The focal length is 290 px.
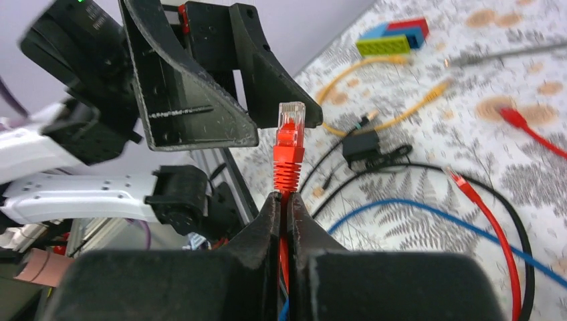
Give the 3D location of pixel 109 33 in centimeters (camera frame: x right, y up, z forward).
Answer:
(-14.5, 10.7, 23.5)

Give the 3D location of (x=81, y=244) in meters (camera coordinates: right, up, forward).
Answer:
(-0.594, -0.235, 0.832)

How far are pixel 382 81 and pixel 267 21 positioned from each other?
314 millimetres

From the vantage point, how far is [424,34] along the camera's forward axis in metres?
0.47

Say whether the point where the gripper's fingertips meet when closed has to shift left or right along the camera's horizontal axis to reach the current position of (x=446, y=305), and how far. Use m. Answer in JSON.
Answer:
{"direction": "right", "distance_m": 0.018}

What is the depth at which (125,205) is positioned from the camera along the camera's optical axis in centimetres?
39.6

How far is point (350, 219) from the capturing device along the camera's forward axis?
1.257 feet

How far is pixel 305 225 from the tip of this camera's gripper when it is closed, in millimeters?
50

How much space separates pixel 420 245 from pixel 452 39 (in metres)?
0.33

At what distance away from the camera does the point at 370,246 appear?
13.69 inches

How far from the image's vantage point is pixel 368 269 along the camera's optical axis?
33mm

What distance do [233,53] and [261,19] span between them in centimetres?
46.1

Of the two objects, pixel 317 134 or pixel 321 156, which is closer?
pixel 321 156

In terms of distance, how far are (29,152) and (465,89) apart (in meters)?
0.53

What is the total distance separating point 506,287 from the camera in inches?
10.15

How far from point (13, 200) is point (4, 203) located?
0.01 m

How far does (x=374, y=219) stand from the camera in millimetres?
364

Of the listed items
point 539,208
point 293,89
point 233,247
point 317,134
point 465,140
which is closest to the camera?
point 233,247

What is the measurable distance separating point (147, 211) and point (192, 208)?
0.06 m

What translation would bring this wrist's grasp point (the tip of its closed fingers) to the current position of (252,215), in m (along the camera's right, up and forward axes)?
(-0.056, -0.069, 0.336)

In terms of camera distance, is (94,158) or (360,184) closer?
(94,158)

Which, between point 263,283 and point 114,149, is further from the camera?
point 114,149

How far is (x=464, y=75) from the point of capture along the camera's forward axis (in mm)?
400

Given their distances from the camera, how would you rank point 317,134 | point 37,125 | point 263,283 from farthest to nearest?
point 317,134 > point 37,125 > point 263,283

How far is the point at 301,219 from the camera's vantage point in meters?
0.10

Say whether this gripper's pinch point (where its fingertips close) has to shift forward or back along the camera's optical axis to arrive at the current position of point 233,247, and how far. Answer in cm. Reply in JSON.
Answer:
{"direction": "back", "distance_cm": 6.9}

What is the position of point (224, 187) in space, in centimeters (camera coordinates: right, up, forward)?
(-12.1, -4.7, 56.8)
